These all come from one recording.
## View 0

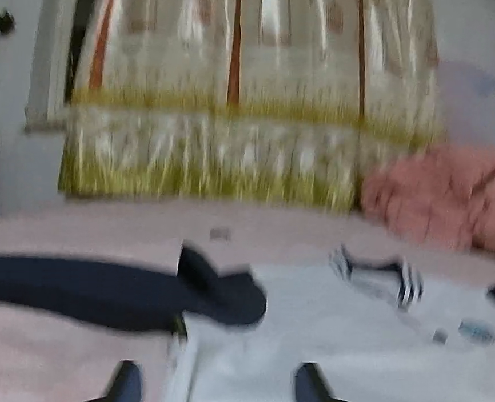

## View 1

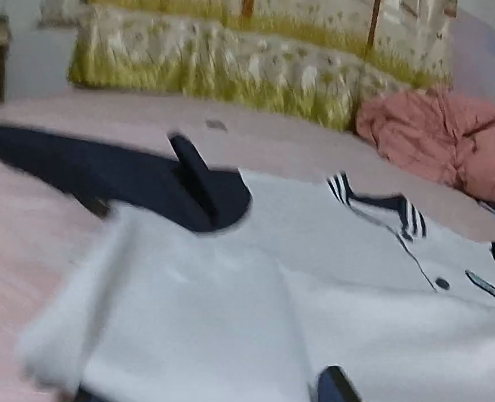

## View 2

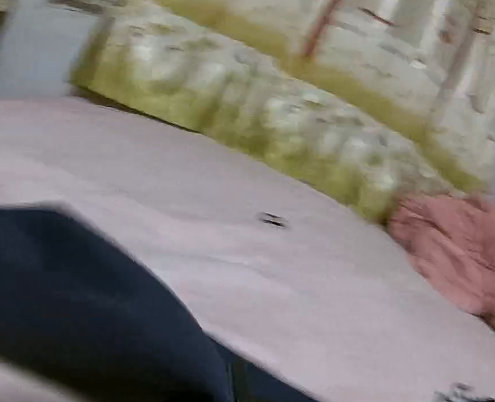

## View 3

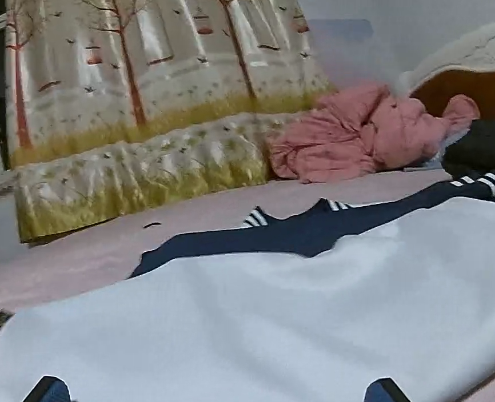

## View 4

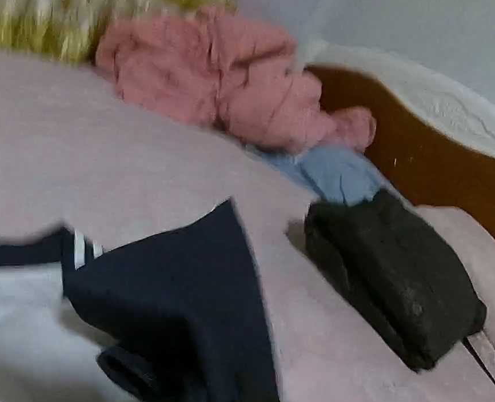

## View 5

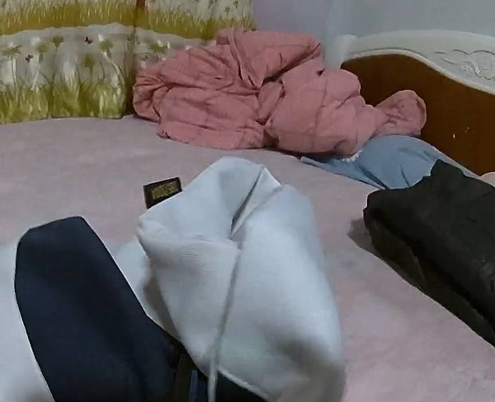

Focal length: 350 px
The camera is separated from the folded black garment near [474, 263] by 0.32 meters.
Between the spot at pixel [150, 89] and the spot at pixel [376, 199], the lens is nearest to the spot at pixel [376, 199].
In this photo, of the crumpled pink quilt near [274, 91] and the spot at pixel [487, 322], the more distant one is the crumpled pink quilt near [274, 91].
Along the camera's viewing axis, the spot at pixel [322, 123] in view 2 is 1.11 meters out.
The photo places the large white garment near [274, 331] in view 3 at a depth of 0.14 meters.
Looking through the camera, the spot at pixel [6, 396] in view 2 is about 0.12 meters away.
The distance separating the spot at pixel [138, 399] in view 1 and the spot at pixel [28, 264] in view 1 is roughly 0.14 meters.
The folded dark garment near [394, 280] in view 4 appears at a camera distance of 0.41 meters.
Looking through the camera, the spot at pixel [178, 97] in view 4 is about 0.89 meters away.
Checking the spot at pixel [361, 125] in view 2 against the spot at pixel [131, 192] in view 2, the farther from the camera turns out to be the spot at pixel [361, 125] in view 2.
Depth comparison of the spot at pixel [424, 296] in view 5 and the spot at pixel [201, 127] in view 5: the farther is the spot at pixel [201, 127] in view 5.
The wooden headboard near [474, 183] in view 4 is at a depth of 0.90 meters.
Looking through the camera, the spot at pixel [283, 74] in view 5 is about 0.93 meters away.
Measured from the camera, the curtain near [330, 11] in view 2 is 1.03 meters away.
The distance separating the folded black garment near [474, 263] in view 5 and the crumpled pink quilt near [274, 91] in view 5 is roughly 0.70 meters.
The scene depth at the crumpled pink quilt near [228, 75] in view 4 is 0.93 meters.
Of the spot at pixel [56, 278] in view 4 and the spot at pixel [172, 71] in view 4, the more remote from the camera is the spot at pixel [172, 71] in view 4.
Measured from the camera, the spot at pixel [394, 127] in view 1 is 1.17 meters away.
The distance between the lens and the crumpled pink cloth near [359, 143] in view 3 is 1.25 meters.
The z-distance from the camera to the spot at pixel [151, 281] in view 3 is 0.17 meters.
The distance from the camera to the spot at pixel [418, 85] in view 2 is 1.02 meters.
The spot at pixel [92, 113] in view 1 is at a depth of 0.72 meters.
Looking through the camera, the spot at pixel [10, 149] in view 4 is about 0.38 meters away.
